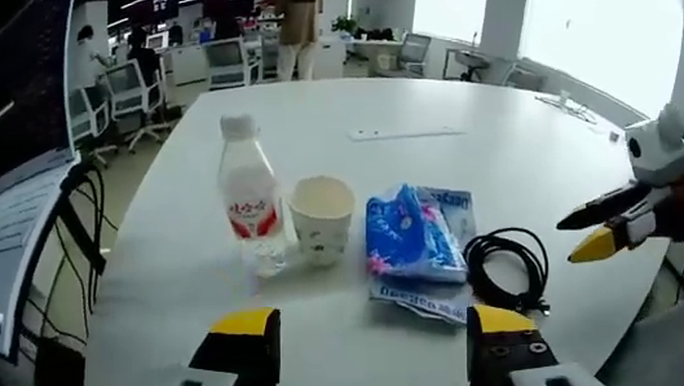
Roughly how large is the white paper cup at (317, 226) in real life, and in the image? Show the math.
Actual size ≈ 9.5 cm
Edge pixels: (310, 263), (327, 176)
Size in the image = √((327 − 310)² + (263 − 176)²) = 89 px
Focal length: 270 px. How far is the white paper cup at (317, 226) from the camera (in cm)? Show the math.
Depth = focal length × actual size / size in the image = 270 × 9.5 / 89 = 28.8 cm
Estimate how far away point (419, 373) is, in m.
0.195
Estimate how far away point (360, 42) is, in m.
3.062
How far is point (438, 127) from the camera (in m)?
0.669
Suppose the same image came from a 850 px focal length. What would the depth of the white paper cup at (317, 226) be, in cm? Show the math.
Depth = focal length × actual size / size in the image = 850 × 9.5 / 89 = 90.7 cm
